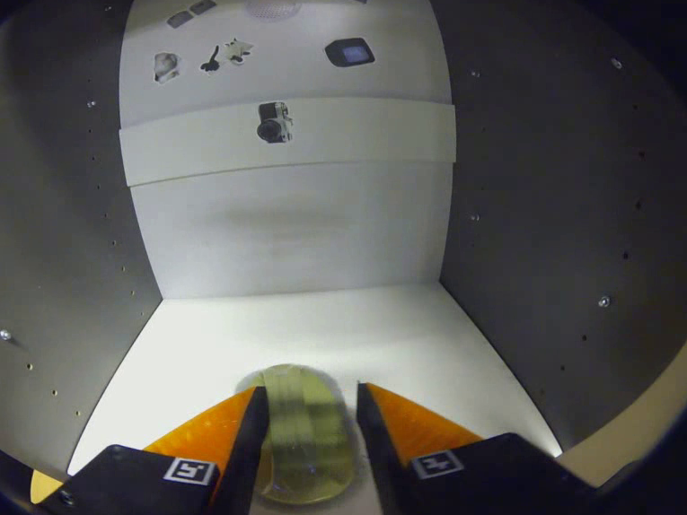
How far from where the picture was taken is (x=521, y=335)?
7.59 inches

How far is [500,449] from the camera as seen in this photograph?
0.069 meters

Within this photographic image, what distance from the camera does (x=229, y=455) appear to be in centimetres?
8.0

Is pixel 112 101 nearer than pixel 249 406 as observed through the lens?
No

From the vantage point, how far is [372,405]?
0.129 m

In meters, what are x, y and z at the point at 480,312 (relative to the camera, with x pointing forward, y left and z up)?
(0.253, -0.130, -0.058)

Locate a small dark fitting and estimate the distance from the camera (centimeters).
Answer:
(273, 123), 24.0 centimeters

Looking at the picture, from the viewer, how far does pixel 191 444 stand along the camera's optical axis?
8.2cm

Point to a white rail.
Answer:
(356, 138)

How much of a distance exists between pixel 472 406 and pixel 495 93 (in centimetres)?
27.7

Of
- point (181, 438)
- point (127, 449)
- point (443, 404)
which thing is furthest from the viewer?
point (443, 404)

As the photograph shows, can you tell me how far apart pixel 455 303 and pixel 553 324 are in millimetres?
136

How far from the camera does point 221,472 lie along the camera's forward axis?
67 millimetres

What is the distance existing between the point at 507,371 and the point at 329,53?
1.174 feet

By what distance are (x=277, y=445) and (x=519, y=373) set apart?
0.612 feet

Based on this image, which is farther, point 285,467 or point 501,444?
point 285,467

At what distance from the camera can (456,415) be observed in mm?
159

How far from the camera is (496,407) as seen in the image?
0.162 metres

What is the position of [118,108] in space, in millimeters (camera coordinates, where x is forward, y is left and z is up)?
(203, 230, 189)
